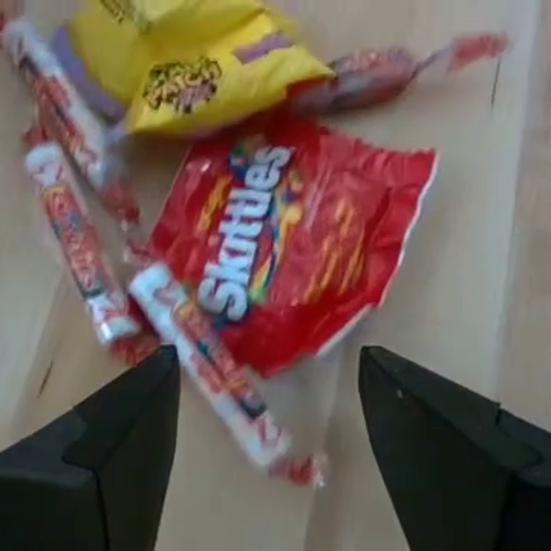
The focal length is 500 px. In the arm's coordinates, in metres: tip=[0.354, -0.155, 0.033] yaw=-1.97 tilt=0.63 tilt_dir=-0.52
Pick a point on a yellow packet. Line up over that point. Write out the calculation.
Yellow packet: pixel (193, 63)
Going straight down, the gripper lands at: (253, 377)
Gap right in the picture ≈ -0.019 m
Gap up in the picture ≈ 0.086 m
Picture right, in the arm's axes = (cos(yaw), sin(yaw)) = (cos(-1.97), sin(-1.97)) = (-0.389, -0.921)
Picture up, in the arm's axes = (-sin(yaw), cos(yaw)) = (0.921, -0.389)
Move = gap right * picture right + gap up * picture up = -0.019 * (-0.389, -0.921) + 0.086 * (0.921, -0.389) = (0.087, -0.016) m
Target = tip + move = (0.354, -0.155) + (0.087, -0.016) = (0.441, -0.171) m
Distance to move = sqrt(0.087^2 + (-0.016)^2) = 0.088 m
Lined up before the move (within 0.02 m)? 0.088 >= 0.02, so no
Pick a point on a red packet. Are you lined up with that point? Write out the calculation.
Red packet: pixel (291, 247)
Going straight down, the gripper lands at: (253, 377)
Gap right in the picture ≈ 0.011 m
Gap up in the picture ≈ 0.036 m
Picture right, in the arm's axes = (cos(yaw), sin(yaw)) = (cos(-1.97), sin(-1.97)) = (-0.389, -0.921)
Picture up, in the arm's axes = (-sin(yaw), cos(yaw)) = (0.921, -0.389)
Move = gap right * picture right + gap up * picture up = 0.011 * (-0.389, -0.921) + 0.036 * (0.921, -0.389) = (0.029, -0.024) m
Target = tip + move = (0.354, -0.155) + (0.029, -0.024) = (0.383, -0.179) m
Distance to move = sqrt(0.029^2 + (-0.024)^2) = 0.038 m
Lined up (within 0.02 m)? 0.038 >= 0.02, so no
